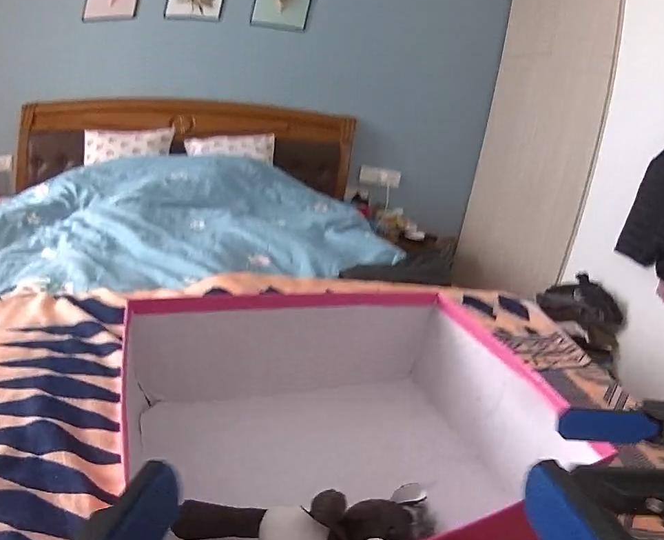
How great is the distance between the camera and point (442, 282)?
922mm

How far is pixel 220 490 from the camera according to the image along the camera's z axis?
0.268m

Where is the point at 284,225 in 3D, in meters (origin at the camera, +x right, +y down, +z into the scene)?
(-0.155, -0.149, 1.396)

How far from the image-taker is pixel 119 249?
0.975 metres

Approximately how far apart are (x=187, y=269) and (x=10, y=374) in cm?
55.6

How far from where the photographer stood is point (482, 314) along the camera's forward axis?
638 mm

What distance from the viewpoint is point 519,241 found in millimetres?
2141

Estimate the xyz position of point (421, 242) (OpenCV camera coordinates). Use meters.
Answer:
(0.463, -0.150, 2.195)

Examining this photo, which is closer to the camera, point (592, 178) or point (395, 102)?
point (592, 178)

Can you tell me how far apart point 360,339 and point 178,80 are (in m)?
2.005

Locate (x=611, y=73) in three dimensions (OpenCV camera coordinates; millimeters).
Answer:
(1285, -1009, 1553)

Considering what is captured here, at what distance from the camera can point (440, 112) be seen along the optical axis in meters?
2.330

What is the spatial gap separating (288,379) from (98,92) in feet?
6.900

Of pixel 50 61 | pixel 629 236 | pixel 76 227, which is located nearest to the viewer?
pixel 76 227

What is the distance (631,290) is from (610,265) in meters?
0.156

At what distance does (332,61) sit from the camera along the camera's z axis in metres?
2.080

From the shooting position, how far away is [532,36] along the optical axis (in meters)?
2.022

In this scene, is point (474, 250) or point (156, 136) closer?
point (156, 136)

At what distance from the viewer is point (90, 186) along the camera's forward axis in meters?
1.465

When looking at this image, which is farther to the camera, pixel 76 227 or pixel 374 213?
pixel 374 213

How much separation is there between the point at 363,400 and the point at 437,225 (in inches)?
90.80

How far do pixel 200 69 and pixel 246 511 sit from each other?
2.152 meters

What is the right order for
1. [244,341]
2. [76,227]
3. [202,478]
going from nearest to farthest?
[202,478], [244,341], [76,227]
